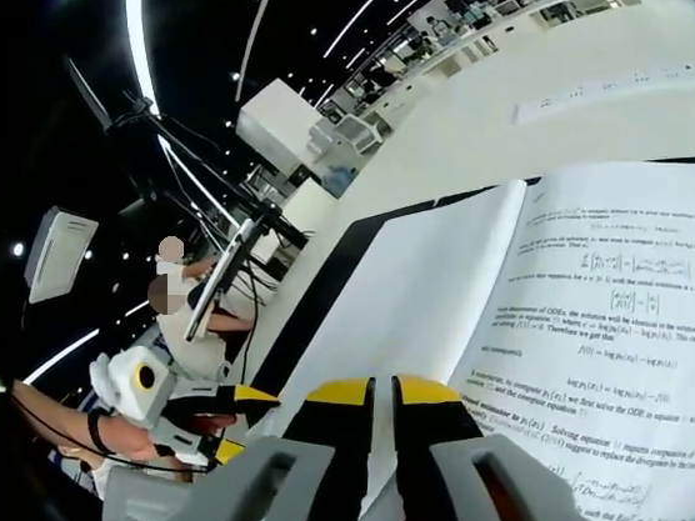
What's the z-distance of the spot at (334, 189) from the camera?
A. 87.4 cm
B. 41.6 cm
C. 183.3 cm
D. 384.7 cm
D
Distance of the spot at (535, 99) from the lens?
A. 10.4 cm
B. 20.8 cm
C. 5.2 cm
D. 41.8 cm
B
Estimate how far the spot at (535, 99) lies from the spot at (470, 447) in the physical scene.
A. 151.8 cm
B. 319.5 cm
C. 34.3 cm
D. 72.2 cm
C
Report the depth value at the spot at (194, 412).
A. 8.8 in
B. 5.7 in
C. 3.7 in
A
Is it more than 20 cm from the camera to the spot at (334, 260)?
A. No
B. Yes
B
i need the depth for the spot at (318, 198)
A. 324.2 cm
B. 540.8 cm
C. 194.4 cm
C
